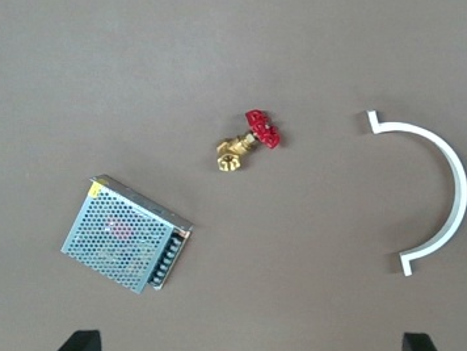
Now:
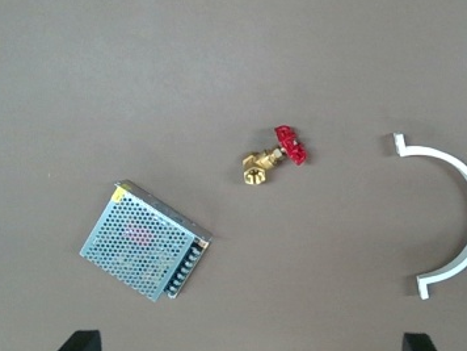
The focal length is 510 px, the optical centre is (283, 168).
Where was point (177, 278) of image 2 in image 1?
[160, 269]
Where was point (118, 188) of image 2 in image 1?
[94, 183]
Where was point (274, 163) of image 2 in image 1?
[248, 148]
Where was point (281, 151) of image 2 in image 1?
[253, 136]
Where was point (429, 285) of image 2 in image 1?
[412, 262]
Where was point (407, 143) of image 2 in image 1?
[380, 120]
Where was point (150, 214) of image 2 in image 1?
[127, 208]
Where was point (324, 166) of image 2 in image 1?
[298, 148]
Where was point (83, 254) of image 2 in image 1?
[65, 251]
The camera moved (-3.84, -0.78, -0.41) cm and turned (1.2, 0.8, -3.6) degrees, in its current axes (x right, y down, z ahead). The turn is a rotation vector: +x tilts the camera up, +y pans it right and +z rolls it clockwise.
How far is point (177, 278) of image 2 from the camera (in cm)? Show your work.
Same point in image 1: (160, 269)
Lens distortion: small
Corrected for the turn = (160, 269) rotated by (-1.2, -0.8, 3.6) degrees = (145, 272)
Shift in x = 145 - 177 = -32 px
Pixels from centre = 145 - 283 = -138 px
Depth = (focal length * move right - pixels from centre * move ahead) / shift = (510 * (-3.84) - (-138) * (-0.41)) / (-32) = (-1958.4 - 56.58) / (-32) = -2014.98 / (-32) = 63.0 cm
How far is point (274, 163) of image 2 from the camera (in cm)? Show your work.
Same point in image 1: (248, 148)
Lens distortion: small
Corrected for the turn = (248, 148) rotated by (-1.2, -0.8, 3.6) degrees = (242, 156)
Shift in x = 242 - 274 = -32 px
Pixels from centre = 242 - 283 = -41 px
Depth = (focal length * move right - pixels from centre * move ahead) / shift = (510 * (-3.84) - (-41) * (-0.41)) / (-32) = (-1958.4 - 16.81) / (-32) = -1975.21 / (-32) = 61.7 cm
